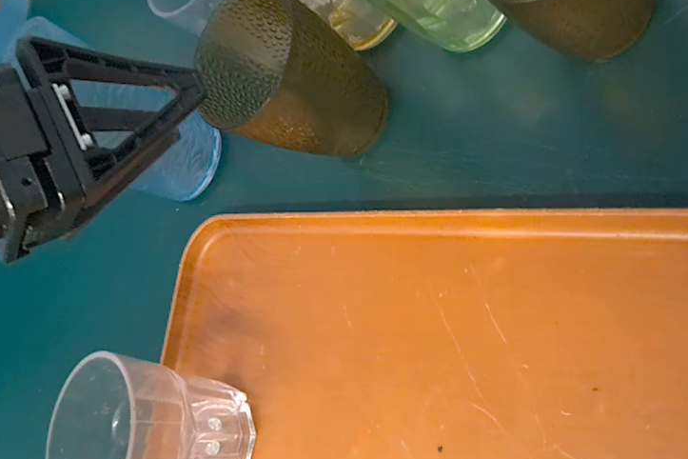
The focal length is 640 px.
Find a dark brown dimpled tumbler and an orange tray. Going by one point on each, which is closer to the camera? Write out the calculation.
Dark brown dimpled tumbler: pixel (295, 90), depth ≈ 31.9 cm
Orange tray: pixel (542, 396), depth ≈ 28.9 cm
Comparison: 28.9 < 31.9
Answer: orange tray
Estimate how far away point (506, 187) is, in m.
0.333
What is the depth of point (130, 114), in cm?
29.4
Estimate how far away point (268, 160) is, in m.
0.452
